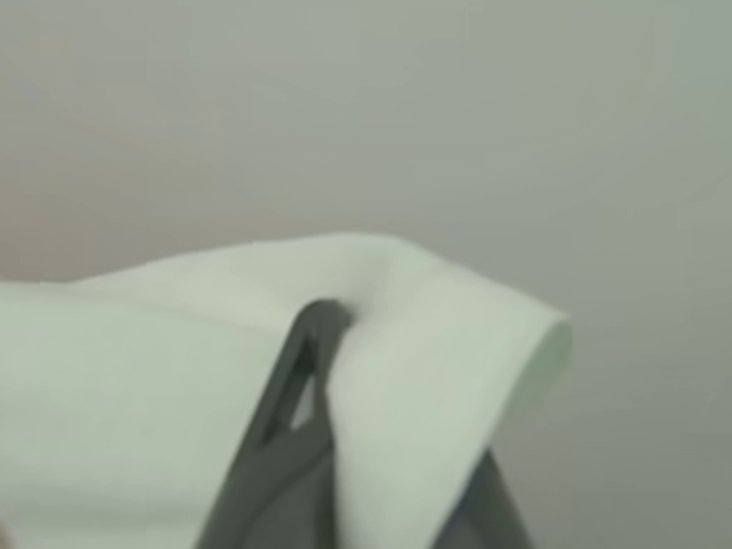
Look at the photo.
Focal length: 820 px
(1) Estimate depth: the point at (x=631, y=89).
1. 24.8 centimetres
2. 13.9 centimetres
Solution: 1
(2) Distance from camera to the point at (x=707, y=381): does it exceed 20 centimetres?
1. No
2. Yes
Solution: 2
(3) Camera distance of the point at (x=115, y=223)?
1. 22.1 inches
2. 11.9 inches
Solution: 2
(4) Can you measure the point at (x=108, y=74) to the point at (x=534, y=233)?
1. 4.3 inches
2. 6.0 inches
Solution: 2
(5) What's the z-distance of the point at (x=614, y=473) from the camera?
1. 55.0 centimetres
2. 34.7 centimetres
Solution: 2
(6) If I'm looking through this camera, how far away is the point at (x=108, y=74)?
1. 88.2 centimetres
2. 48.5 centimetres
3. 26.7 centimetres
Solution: 3
